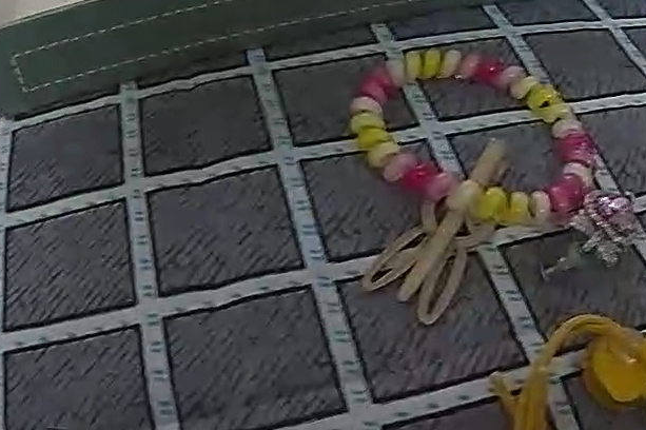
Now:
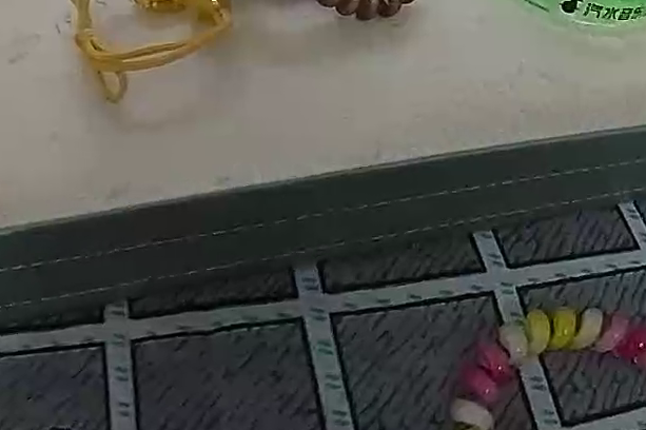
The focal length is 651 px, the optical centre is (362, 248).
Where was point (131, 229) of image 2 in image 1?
[138, 6]
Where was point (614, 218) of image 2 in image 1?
[478, 13]
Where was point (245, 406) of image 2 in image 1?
[213, 122]
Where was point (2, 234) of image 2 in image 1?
[59, 12]
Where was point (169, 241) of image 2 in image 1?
[161, 18]
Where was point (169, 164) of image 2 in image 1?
hidden
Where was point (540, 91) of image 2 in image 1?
out of view
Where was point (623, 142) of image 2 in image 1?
out of view
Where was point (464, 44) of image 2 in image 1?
out of view
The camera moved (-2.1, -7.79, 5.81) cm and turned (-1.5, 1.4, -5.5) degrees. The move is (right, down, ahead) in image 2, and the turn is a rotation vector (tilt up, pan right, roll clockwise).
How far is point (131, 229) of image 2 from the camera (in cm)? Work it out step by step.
In image 1: (138, 6)
Lens distortion: too large to triangulate
Depth ≈ 11.1 cm
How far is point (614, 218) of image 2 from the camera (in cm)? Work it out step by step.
In image 1: (478, 13)
Lens distortion: too large to triangulate
Depth ≈ 16.0 cm
